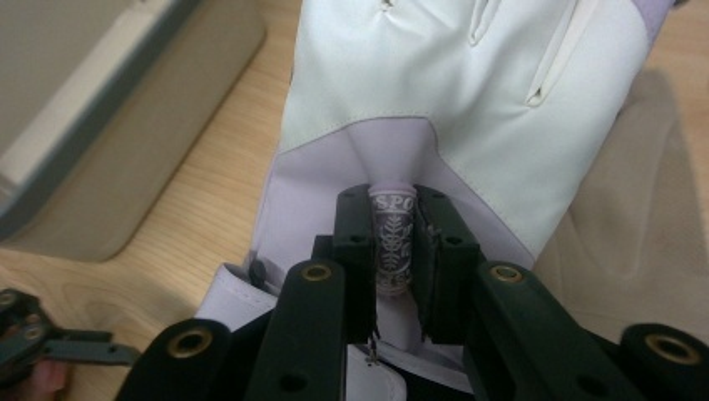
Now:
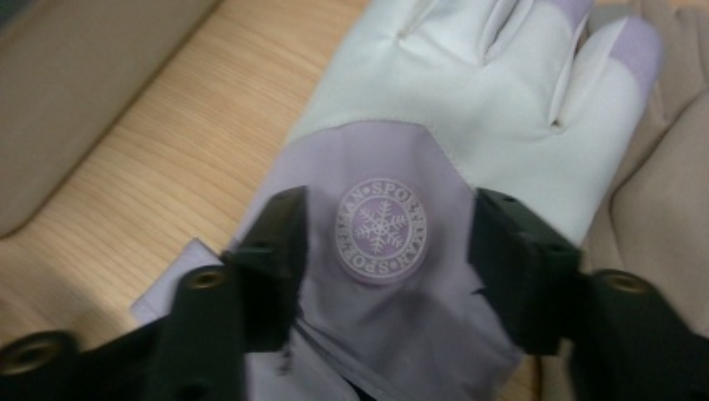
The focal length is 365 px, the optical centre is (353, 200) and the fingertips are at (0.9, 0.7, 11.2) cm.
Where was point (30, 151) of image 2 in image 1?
[130, 190]
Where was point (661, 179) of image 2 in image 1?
[601, 169]
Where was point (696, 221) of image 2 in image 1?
[625, 200]
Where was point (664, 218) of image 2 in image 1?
[604, 200]
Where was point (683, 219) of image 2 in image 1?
[617, 200]
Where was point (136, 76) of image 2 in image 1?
[196, 124]
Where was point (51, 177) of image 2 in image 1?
[141, 209]
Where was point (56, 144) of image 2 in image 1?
[145, 183]
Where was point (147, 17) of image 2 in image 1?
[204, 79]
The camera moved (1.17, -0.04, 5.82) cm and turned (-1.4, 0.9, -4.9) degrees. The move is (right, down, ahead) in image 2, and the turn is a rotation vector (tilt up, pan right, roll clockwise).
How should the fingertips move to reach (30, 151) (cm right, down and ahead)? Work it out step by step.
In image 1: (130, 190)
Lens distortion: small
With the camera's turn undone = (130, 190) rotated by (1.4, -0.9, 4.9) degrees = (124, 161)
Shift in x = 124 - 30 = 94 px
Pixels from centre = 124 - 353 = -229 px
Depth = (focal length * move right - pixels from centre * move ahead) / shift = (365 * 1.17 - (-229) * 5.82) / 94 = (427.05 - (-1332.78)) / 94 = 1759.83 / 94 = 18.7 cm
Right of the camera ~ -16.7 cm
Down from the camera ~ -2.5 cm
From the fingertips = (right, down, depth) - fingertips = (-16.7, -2.5, 18.7) - (0.9, 0.7, 11.2) = (-17.6, -3.2, 7.5) cm
Would closing now pinch that exact spot? no
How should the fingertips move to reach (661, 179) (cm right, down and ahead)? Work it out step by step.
In image 1: (601, 169)
Lens distortion: small
With the camera's turn undone = (601, 169) rotated by (1.4, -0.9, 4.9) degrees = (595, 181)
Shift in x = 595 - 661 = -66 px
Pixels from centre = 595 - 353 = 242 px
Depth = (focal length * move right - pixels from centre * move ahead) / shift = (365 * 1.17 - 242 * 5.82) / (-66) = (427.05 - 1408.44) / (-66) = -981.39 / (-66) = 14.9 cm
Right of the camera = (x - centre x) * depth / focal length = (661 - 353) * 14.9 / 365 = 12.6 cm
Down from the camera = (y - centre y) * depth / focal length = (179 - 200) * 14.9 / 365 = -0.9 cm
From the fingertips = (right, down, depth) - fingertips = (12.6, -0.9, 14.9) - (0.9, 0.7, 11.2) = (11.7, -1.6, 3.7) cm
Would closing now pinch that exact spot? no
